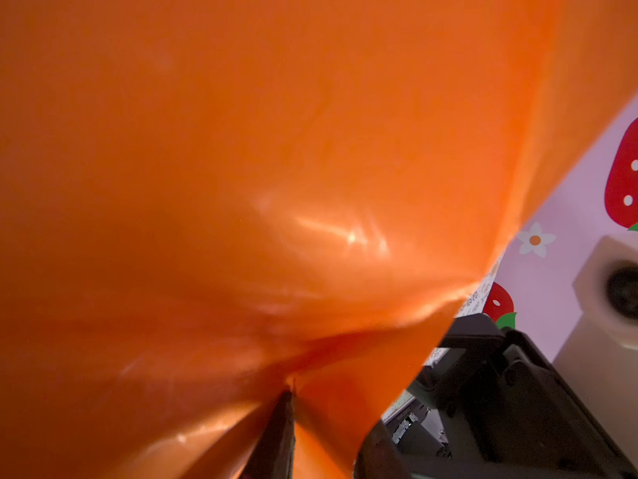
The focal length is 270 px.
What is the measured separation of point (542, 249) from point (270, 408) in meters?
0.620

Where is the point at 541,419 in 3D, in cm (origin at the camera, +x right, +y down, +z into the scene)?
(9.9, 7.5, 11.4)

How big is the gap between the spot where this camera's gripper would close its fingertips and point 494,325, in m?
0.116

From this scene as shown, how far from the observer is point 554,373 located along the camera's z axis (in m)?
0.132

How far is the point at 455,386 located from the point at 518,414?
3.8 cm

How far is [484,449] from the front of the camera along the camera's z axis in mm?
135

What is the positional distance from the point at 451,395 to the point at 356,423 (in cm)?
11.5

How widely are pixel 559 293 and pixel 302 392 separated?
24.28 inches

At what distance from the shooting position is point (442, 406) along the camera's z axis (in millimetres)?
166

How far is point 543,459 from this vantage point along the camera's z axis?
108 mm

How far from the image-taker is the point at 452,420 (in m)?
0.157

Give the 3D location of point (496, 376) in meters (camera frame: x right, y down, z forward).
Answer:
(0.098, 0.071, 0.143)

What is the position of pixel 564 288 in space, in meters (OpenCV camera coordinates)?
(0.465, 0.088, 0.492)

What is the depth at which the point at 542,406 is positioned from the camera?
114mm

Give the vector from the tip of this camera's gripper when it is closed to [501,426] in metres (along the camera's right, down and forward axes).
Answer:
(0.092, 0.035, 0.039)

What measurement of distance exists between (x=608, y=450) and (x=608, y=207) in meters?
0.523

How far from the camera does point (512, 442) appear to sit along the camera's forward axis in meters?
0.123

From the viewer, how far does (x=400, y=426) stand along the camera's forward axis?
40.5 cm

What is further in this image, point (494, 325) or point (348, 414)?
point (494, 325)

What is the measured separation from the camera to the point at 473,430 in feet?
0.471

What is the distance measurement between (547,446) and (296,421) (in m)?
0.110

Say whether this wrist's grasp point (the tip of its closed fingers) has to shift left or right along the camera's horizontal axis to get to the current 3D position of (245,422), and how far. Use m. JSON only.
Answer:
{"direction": "left", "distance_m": 0.028}

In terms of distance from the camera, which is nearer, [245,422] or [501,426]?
[245,422]
